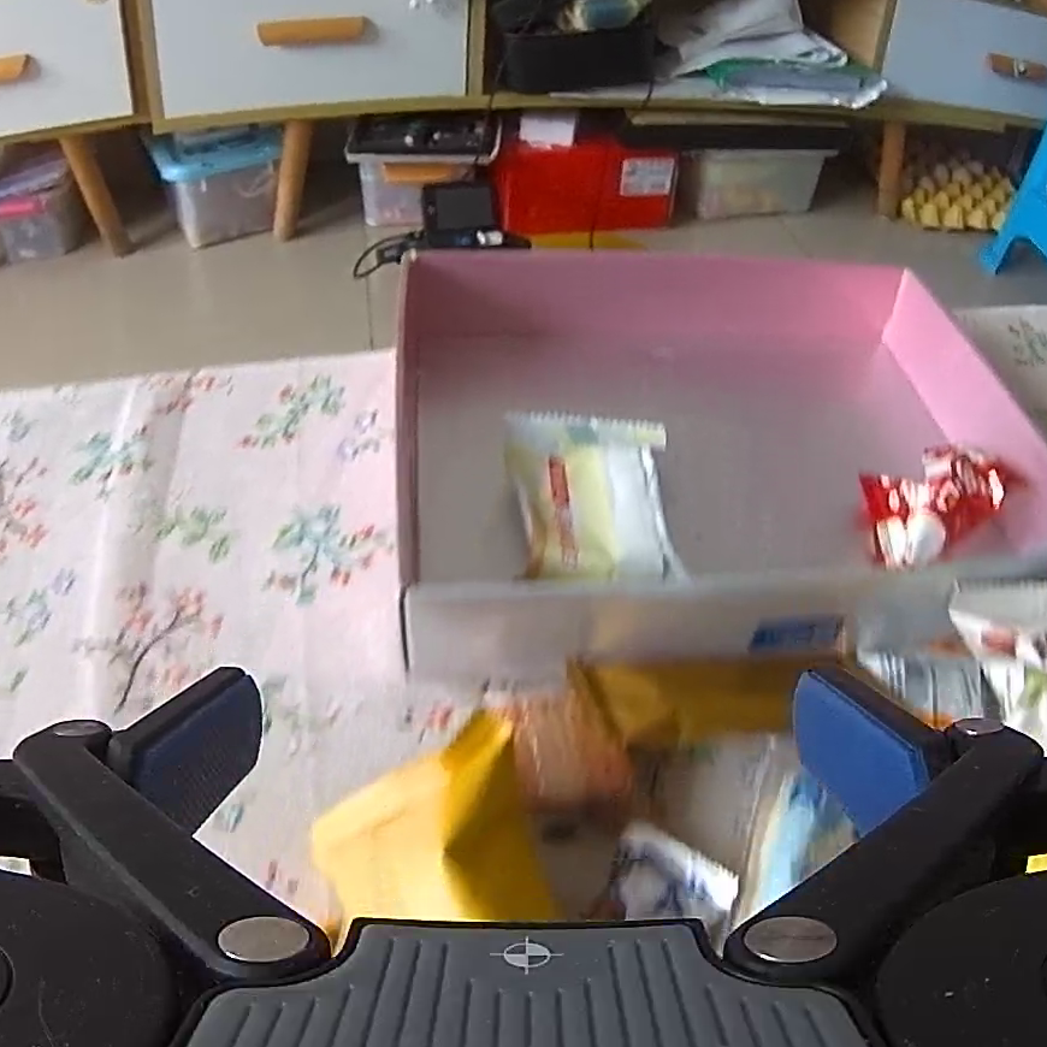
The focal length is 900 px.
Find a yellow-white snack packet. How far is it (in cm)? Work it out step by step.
Position in the image: (590, 497)
Opposite edges: (518, 499), (661, 494)
Size in pixels = √((661 − 518)² + (499 − 494)²) = 143 px
True size ≈ 5.1 cm
Depth = focal length × true size / size in pixels = 900 × 5.1 / 143 = 32.1 cm
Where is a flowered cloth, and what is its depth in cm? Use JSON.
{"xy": [24, 521], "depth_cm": 32.3}
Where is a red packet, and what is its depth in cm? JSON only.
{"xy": [933, 503], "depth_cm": 31.1}
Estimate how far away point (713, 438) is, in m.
0.381
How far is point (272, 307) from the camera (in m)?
1.009
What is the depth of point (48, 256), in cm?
106.2
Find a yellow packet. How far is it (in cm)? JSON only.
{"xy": [433, 834], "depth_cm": 19.9}
